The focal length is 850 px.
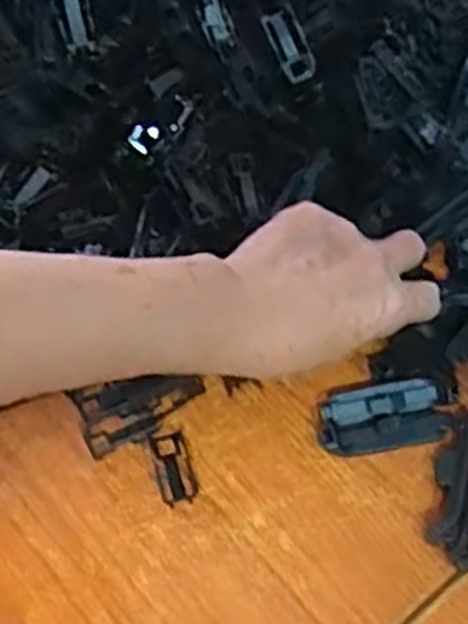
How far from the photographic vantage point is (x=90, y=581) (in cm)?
41.2

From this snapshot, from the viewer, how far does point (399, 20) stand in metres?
0.520

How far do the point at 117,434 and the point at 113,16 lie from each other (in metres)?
0.223

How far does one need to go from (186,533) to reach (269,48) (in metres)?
0.273

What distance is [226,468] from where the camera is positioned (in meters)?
0.445

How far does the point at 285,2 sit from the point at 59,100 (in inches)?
5.44

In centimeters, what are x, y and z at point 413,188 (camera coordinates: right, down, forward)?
(10.3, -7.1, 49.2)

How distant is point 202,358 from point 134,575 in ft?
0.403

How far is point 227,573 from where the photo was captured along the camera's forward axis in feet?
1.359

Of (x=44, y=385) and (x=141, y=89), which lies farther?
(x=141, y=89)

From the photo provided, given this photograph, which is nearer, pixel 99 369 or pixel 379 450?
pixel 99 369

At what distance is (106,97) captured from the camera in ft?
1.554

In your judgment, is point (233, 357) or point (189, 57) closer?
point (233, 357)

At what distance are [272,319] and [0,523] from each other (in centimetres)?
17.6

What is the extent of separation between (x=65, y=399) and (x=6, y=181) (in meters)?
0.122

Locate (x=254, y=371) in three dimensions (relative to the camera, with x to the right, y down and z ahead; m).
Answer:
(0.010, 0.028, 0.393)

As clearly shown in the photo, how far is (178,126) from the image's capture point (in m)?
0.492

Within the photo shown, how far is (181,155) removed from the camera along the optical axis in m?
0.481

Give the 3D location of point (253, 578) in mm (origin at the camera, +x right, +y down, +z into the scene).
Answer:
(9, 132, 412)

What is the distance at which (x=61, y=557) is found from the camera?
418 millimetres

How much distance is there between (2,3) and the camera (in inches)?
18.39

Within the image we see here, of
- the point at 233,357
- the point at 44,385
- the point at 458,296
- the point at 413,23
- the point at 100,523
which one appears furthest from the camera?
the point at 413,23

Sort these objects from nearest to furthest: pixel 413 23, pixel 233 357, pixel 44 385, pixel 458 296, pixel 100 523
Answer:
pixel 44 385, pixel 233 357, pixel 100 523, pixel 458 296, pixel 413 23
